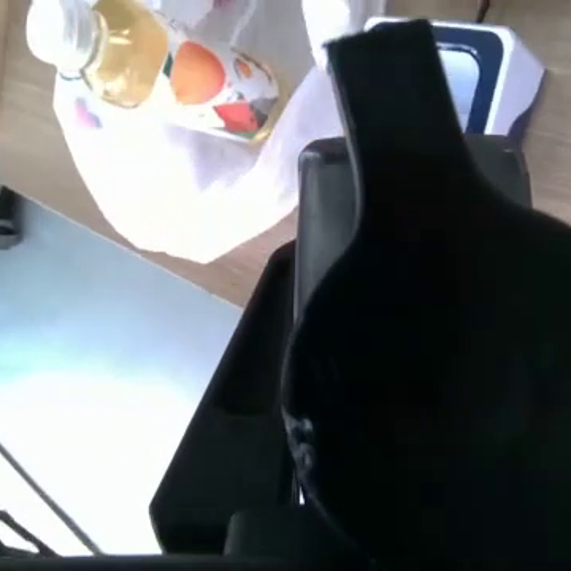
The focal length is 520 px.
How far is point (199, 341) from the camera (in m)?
1.47
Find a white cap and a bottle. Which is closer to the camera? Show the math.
White cap: at (64, 26), depth: about 28.1 cm
Bottle: at (145, 65), depth: about 30.9 cm
Depths: 28.1 < 30.9
Closer to the camera: white cap
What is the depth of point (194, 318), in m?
1.48
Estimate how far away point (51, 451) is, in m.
1.86
